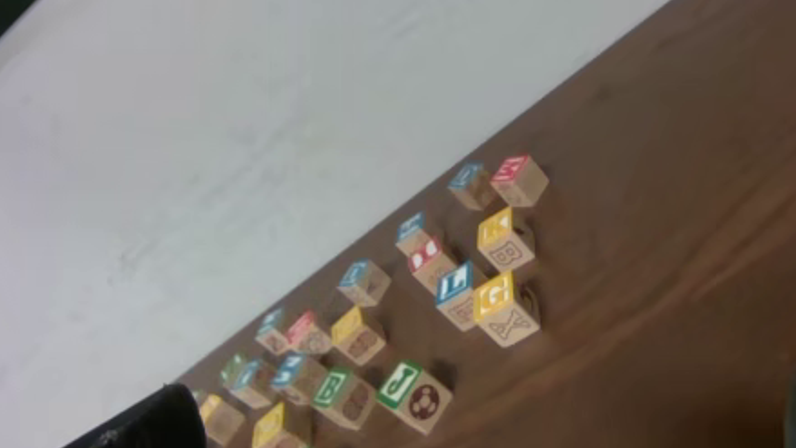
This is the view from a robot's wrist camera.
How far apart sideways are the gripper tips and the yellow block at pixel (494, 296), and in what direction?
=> Right by 0.008 metres.
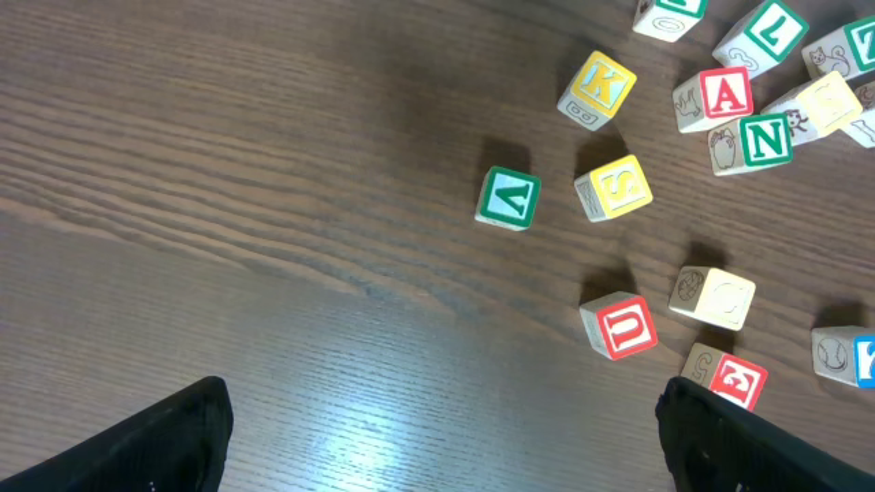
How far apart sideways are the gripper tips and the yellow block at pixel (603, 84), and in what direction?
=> Right by 0.095 metres.
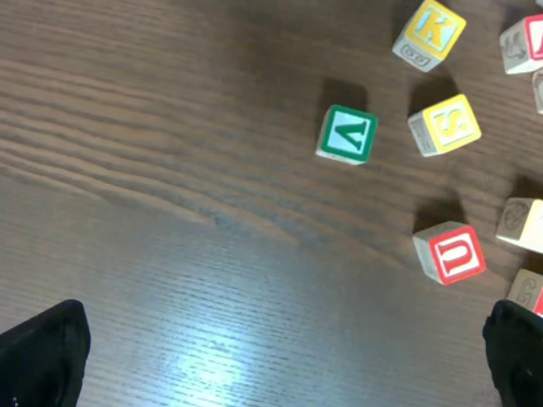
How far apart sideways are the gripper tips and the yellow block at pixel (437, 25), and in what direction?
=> Right by 0.097 metres.
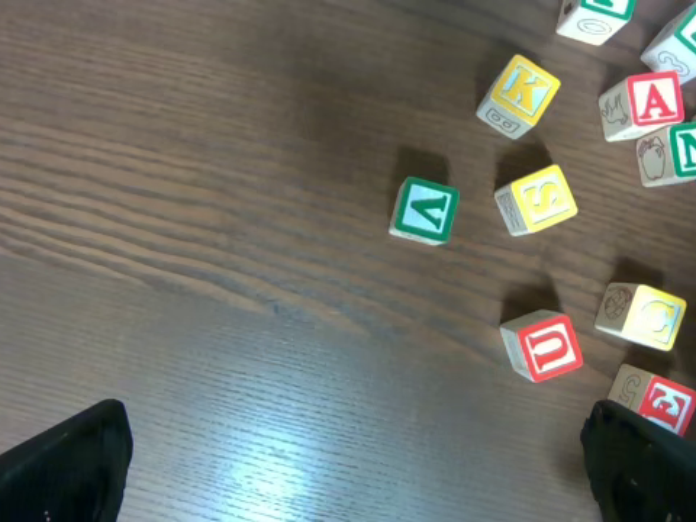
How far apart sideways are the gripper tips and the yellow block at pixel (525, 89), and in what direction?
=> Right by 0.095 metres.
